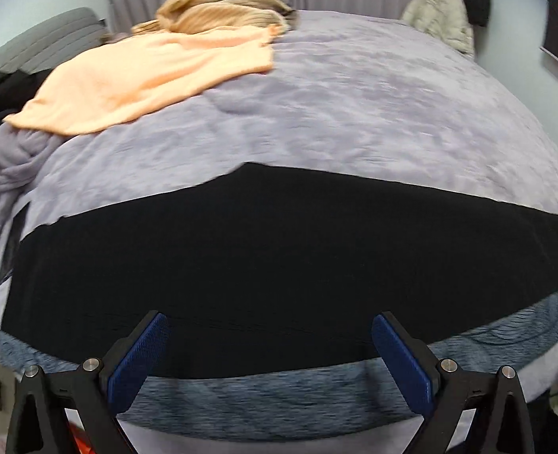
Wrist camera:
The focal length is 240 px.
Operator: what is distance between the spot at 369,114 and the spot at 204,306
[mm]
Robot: About 307 millimeters apart.
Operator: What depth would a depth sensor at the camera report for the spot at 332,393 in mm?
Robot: The camera is 108 millimeters from the spot at 332,393.
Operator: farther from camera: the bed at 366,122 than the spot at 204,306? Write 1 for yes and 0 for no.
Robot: 1
